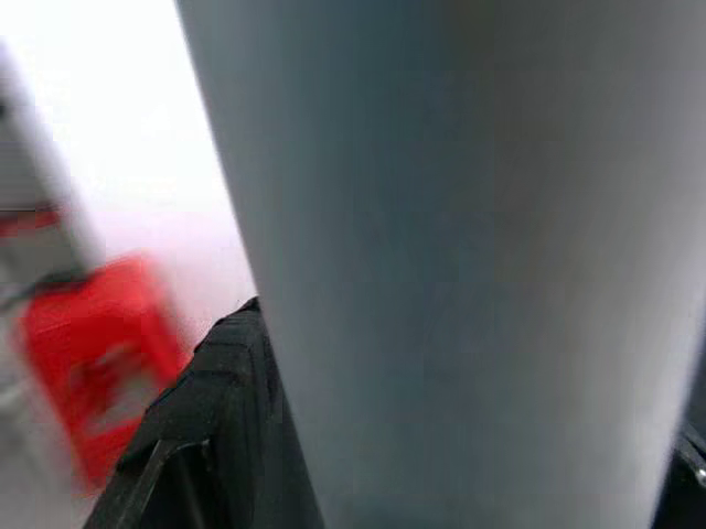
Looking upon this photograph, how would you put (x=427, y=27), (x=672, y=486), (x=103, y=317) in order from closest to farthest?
(x=427, y=27) < (x=672, y=486) < (x=103, y=317)

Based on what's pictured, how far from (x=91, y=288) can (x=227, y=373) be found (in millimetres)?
932

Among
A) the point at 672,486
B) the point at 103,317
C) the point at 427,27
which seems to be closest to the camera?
the point at 427,27

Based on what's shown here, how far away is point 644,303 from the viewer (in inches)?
1.93

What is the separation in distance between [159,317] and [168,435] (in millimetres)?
919

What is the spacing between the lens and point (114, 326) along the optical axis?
33.09 inches

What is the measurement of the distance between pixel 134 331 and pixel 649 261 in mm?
942

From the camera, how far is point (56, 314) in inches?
31.78

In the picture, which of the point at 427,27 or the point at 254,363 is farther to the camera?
the point at 254,363

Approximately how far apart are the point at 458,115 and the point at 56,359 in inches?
37.81

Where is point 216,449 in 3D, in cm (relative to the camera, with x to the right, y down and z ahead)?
(-1.9, 2.6, 6.2)

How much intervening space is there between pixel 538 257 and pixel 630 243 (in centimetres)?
1.0

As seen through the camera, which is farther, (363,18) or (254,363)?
(254,363)

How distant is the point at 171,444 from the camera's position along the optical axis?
0.199 feet

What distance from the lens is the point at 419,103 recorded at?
3.9 centimetres

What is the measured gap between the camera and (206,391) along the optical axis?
67 mm

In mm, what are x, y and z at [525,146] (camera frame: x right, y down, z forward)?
(16, -10, 40)

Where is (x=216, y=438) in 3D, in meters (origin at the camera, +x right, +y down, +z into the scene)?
(-0.019, 0.025, 0.062)

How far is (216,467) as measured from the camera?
2.47 inches

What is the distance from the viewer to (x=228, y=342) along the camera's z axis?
3.01 inches

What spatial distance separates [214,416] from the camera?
0.207 feet

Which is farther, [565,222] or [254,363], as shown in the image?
[254,363]

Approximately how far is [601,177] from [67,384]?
39.03 inches
